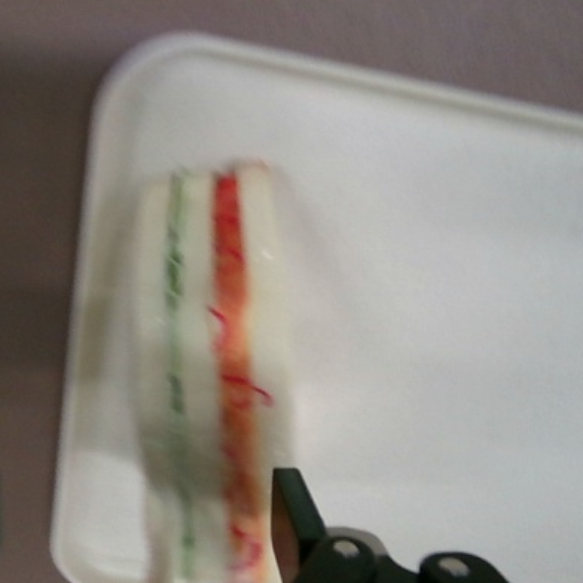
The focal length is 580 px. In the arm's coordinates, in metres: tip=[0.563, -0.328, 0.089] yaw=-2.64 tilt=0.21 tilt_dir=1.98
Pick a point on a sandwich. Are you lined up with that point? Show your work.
Sandwich: at (208, 409)
Where the gripper would land: (170, 450)
Offset right in the picture ≈ 0.012 m
Offset up in the picture ≈ 0.010 m
Picture right, in the arm's axes = (cos(yaw), sin(yaw)) = (cos(-2.64), sin(-2.64)) = (-0.877, -0.481)
Picture up, in the arm's axes = (-sin(yaw), cos(yaw)) = (0.481, -0.877)
Move = offset right · picture right + offset up · picture up = 0.012 · (-0.877, -0.481) + 0.010 · (0.481, -0.877) = (-0.006, -0.015) m
Target = tip + move = (0.563, -0.328) + (-0.006, -0.015) = (0.557, -0.343) m
Length of the move = √((-0.006)² + (-0.015)²) = 0.016 m
Lined up (within 0.02 m)? 0.016 < 0.02, so yes
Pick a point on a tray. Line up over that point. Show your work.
Tray: at (472, 320)
Where the gripper would land: (170, 450)
Offset right in the picture ≈ 0.122 m
Offset up in the picture ≈ 0.010 m
Picture right, in the arm's axes = (cos(yaw), sin(yaw)) = (cos(-2.64), sin(-2.64)) = (-0.877, -0.481)
Picture up, in the arm's axes = (-sin(yaw), cos(yaw)) = (0.481, -0.877)
Move = offset right · picture right + offset up · picture up = 0.122 · (-0.877, -0.481) + 0.010 · (0.481, -0.877) = (-0.102, -0.067) m
Target = tip + move = (0.563, -0.328) + (-0.102, -0.067) = (0.461, -0.395) m
Length of the move = √((-0.102)² + (-0.067)²) = 0.122 m
Lined up before moving (within 0.02 m)? 0.122 ≥ 0.02, so no
